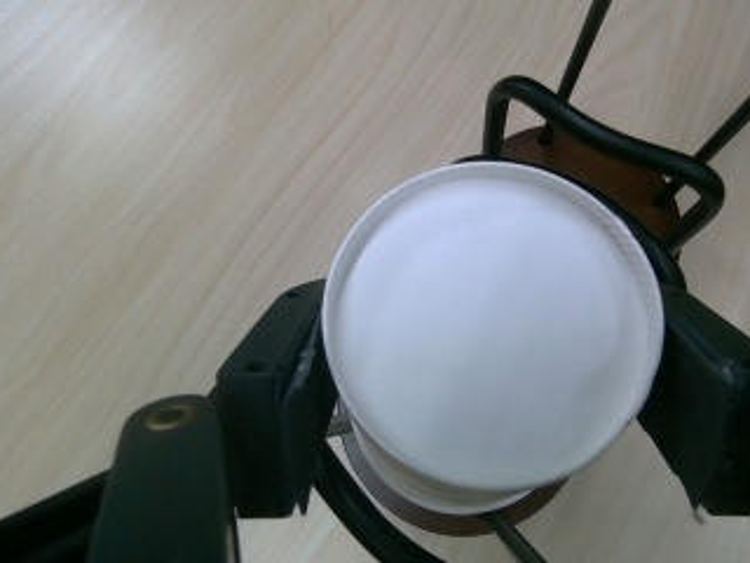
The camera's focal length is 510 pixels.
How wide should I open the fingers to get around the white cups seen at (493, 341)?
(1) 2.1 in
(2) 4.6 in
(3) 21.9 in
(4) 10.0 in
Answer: (1) 2.1 in
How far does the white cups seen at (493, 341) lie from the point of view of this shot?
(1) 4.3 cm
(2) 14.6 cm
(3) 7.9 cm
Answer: (3) 7.9 cm
